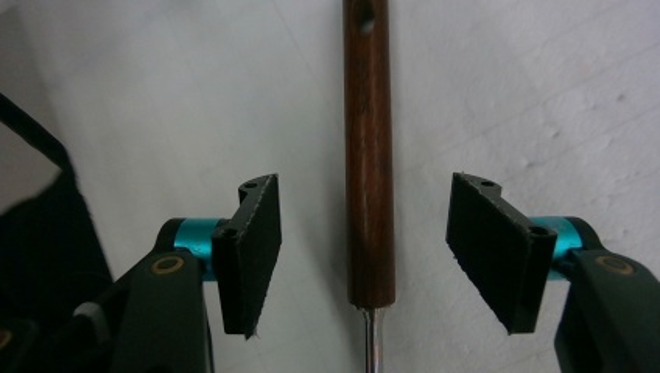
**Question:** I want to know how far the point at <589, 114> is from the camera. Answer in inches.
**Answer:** The depth is 4.8 inches.

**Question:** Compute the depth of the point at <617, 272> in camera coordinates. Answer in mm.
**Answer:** I'd estimate 62 millimeters.

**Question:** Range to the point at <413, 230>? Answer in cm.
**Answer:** The point at <413, 230> sits about 13.1 centimeters away.

